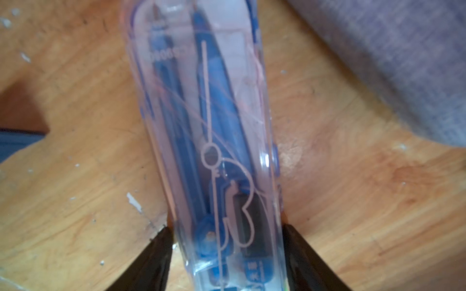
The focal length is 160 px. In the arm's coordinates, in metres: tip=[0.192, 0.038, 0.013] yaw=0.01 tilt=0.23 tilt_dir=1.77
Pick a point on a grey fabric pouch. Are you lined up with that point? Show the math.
Grey fabric pouch: at (391, 63)
Going straight down, the gripper lands at: (226, 233)
Gap right in the picture ≈ 0.054 m
Gap up in the picture ≈ 0.081 m
Picture right, in the arm's axes = (cos(yaw), sin(yaw)) = (cos(0.01), sin(0.01)) = (1.000, 0.010)
Picture up, in the arm's axes = (-sin(yaw), cos(yaw)) = (-0.010, 1.000)
Move = gap right × picture right + gap up × picture up = 0.054 × (1.000, 0.010) + 0.081 × (-0.010, 1.000) = (0.053, 0.082) m
Target = tip + move = (0.192, 0.038) + (0.053, 0.082) = (0.245, 0.120) m
Length of the move = √(0.053² + 0.082²) = 0.098 m
Lined up (within 0.02 m)? 0.098 ≥ 0.02, so no
